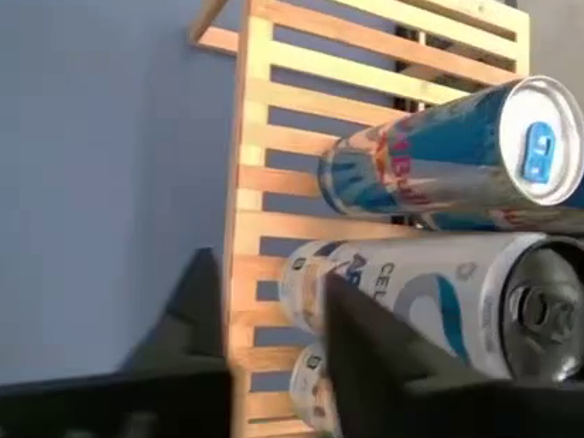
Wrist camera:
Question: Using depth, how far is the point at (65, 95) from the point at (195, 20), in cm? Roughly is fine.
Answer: roughly 15 centimeters

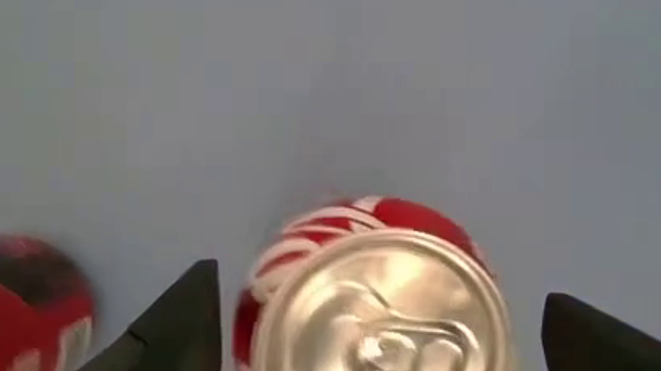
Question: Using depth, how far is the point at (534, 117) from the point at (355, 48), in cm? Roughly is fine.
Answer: roughly 8 centimeters

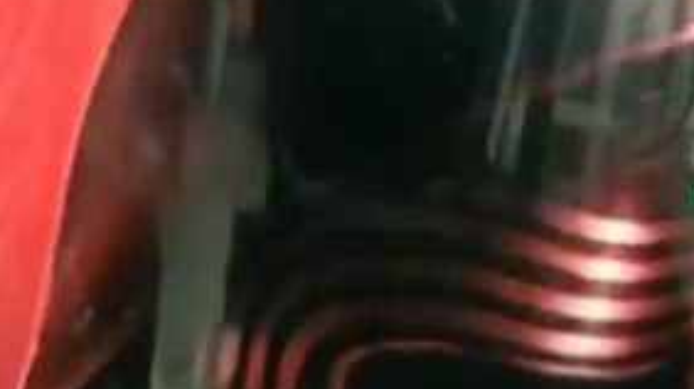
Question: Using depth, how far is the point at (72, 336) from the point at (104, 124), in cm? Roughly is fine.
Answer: roughly 2 centimeters

